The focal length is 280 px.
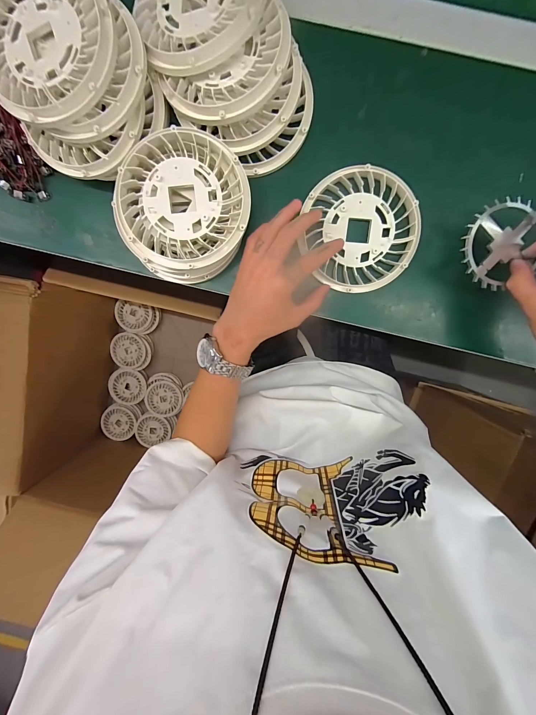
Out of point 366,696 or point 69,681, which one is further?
point 69,681

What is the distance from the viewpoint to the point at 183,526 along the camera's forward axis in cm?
25.4

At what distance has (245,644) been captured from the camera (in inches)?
6.80

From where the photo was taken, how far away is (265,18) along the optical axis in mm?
257

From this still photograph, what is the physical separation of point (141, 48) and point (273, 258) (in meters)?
0.235

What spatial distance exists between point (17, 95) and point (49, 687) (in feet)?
1.526

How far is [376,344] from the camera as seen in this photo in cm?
44.7

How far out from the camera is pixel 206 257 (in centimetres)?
28.9

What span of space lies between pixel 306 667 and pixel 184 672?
0.234 feet

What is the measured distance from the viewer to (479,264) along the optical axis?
29.4 cm

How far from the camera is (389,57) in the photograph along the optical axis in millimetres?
299

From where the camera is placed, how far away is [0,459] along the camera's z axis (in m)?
1.001

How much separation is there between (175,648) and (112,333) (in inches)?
40.63

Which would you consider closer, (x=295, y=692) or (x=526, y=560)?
(x=295, y=692)

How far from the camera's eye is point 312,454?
1.307ft

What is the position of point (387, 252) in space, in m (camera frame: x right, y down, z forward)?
(0.135, -0.121, 0.327)

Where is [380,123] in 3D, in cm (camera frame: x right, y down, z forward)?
(12.4, -26.2, 31.4)

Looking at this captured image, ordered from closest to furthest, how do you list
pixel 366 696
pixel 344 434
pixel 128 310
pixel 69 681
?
pixel 366 696
pixel 69 681
pixel 344 434
pixel 128 310

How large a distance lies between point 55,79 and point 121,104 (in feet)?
0.195

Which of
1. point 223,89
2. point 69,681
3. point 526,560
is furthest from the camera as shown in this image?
point 223,89

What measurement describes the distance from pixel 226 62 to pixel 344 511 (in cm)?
46.2

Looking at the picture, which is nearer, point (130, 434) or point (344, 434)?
point (344, 434)

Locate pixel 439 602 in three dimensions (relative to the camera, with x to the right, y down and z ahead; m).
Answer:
(0.111, 0.159, 0.198)
